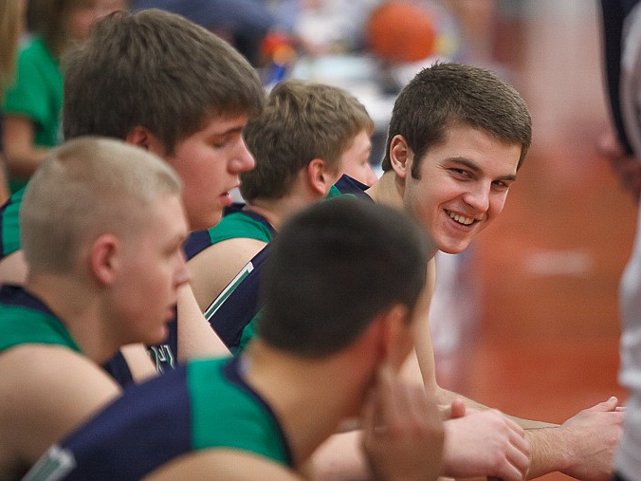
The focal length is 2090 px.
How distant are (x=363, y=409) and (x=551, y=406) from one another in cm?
791

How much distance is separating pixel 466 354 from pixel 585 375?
102cm

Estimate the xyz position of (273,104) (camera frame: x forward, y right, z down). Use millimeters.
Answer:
(6679, -150, -434)

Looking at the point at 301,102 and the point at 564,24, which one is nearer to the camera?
the point at 301,102

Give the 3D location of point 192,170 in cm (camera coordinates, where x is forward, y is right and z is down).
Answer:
(485, -30, -16)

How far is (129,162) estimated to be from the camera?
3721 mm

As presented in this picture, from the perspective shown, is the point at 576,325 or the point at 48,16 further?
the point at 576,325

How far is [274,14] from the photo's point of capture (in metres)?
19.0

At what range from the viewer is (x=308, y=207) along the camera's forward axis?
334 cm

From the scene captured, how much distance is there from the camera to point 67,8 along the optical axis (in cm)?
939

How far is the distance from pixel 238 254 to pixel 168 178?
2263mm

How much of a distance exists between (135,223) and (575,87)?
36.8 metres

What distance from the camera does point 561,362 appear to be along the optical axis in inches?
515

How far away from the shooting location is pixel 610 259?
1912 centimetres

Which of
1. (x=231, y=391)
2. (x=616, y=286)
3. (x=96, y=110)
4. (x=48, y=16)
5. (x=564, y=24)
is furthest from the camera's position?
(x=564, y=24)

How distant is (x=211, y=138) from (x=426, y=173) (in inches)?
33.6

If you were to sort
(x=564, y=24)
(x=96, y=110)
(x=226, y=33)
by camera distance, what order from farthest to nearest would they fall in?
(x=564, y=24), (x=226, y=33), (x=96, y=110)

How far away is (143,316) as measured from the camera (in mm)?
3698

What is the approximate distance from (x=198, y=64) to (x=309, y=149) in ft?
5.21

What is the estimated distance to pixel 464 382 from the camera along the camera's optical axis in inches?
467

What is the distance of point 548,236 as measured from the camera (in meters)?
20.8

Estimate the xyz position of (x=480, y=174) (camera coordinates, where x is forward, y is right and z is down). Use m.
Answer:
(5.44, 0.42, -0.17)

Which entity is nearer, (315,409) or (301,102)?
(315,409)
